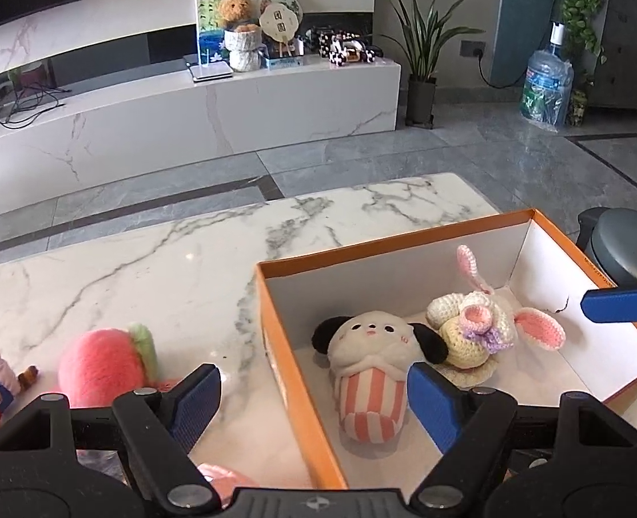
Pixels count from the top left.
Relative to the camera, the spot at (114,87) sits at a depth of 143 cm.
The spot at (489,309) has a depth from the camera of 34 cm.
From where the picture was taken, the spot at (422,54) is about 167 cm away.
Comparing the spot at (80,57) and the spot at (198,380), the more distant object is the spot at (80,57).
